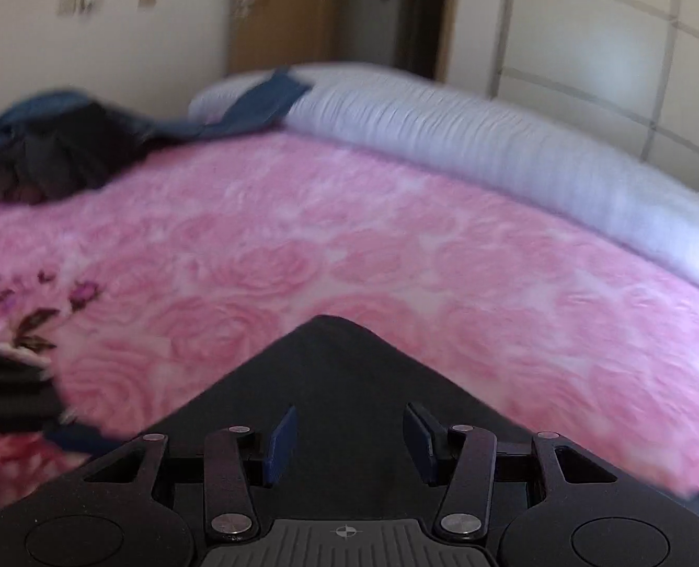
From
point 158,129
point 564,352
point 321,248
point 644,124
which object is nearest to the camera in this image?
point 564,352

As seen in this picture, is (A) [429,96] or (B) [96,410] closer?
(B) [96,410]

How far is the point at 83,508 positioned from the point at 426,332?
0.310 meters

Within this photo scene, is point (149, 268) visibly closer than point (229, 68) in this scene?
Yes

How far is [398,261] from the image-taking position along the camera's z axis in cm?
43.6

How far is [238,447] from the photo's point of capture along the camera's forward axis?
0.083m

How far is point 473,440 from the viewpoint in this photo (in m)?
0.087

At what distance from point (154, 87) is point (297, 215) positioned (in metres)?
1.560

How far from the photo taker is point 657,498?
47 mm

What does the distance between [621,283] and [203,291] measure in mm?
530

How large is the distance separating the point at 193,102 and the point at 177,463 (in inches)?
44.43

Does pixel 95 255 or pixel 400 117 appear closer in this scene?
pixel 95 255

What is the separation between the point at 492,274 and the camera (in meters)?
0.432

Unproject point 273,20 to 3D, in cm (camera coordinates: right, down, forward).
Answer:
(-42.7, -151.8, 183.1)

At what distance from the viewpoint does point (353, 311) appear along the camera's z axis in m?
0.353

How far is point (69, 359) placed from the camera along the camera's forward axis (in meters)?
0.258

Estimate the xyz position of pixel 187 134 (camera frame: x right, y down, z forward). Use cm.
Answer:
(-35.6, -33.7, 77.1)

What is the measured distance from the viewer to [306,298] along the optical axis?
0.365 meters

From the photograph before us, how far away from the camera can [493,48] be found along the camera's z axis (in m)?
1.390

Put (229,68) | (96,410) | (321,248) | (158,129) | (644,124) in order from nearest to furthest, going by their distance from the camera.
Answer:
(96,410), (321,248), (158,129), (644,124), (229,68)

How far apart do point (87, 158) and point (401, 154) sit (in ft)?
1.857

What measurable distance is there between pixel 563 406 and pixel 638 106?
1592mm

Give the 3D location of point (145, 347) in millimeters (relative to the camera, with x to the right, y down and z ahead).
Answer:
(-167, 50, 284)
